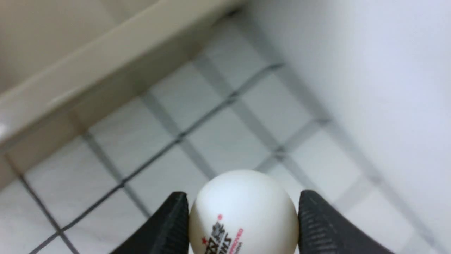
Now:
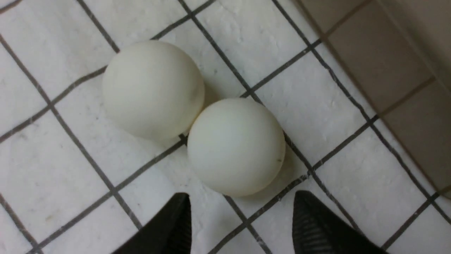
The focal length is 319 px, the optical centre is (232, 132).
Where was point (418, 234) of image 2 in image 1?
out of view
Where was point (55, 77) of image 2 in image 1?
out of view
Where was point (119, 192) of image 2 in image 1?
out of view
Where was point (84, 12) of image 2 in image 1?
out of view
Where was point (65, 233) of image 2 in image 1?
out of view
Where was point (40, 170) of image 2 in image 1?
out of view
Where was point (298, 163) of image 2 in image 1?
out of view
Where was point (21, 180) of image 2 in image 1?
out of view
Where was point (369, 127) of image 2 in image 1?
out of view
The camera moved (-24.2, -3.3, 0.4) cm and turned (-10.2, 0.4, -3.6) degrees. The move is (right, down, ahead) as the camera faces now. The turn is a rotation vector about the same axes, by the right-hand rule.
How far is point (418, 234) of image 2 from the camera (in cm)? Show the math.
In image 1: out of view, so can't triangulate
Estimated depth ≈ 15.6 cm
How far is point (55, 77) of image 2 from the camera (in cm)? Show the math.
In image 1: out of view, so can't triangulate
Estimated depth ≈ 14.6 cm
